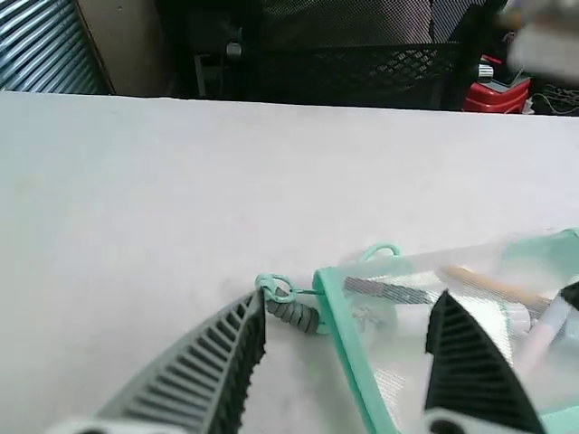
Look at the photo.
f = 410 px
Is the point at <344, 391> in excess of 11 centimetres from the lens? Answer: Yes.
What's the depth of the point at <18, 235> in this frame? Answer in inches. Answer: Looks like 12.4 inches.
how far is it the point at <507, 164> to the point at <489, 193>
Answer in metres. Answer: Straight line: 0.051 metres.
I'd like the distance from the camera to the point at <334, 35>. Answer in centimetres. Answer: I'd say 70.6 centimetres.
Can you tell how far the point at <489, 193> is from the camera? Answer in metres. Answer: About 0.357 metres.
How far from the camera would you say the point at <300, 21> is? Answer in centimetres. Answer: 68.6 centimetres.
